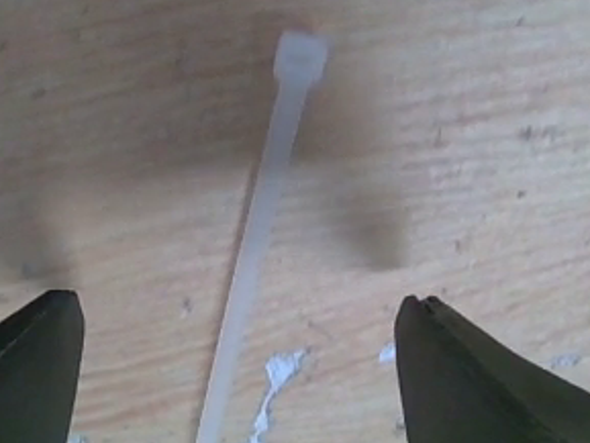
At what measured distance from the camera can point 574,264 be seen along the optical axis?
16.8 cm

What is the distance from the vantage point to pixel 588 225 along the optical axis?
16.2 cm

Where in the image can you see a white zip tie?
(243,286)

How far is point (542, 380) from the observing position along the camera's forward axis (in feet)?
0.33

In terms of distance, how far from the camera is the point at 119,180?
0.471 ft

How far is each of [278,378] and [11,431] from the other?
0.266 ft

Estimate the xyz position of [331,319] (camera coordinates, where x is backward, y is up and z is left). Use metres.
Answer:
(-0.169, -0.020, -0.007)

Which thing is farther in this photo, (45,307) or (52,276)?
(52,276)

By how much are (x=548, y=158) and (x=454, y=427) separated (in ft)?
0.21

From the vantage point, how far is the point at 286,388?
0.586 ft

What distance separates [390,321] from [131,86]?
0.245 ft

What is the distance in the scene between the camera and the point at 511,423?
87mm

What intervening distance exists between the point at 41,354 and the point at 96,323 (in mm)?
43

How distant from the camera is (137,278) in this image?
157mm

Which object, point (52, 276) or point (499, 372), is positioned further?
point (52, 276)

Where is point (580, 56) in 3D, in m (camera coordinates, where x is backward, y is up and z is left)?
(-0.141, 0.028, -0.049)

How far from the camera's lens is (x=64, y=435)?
134mm
